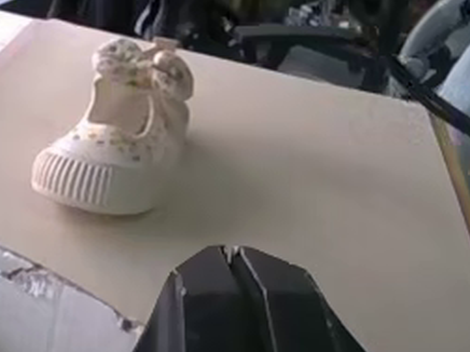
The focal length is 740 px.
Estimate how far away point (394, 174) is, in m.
0.59
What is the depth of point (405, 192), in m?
0.56
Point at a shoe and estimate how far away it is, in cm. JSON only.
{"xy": [109, 168], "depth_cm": 43.6}
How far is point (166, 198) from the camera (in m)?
0.49
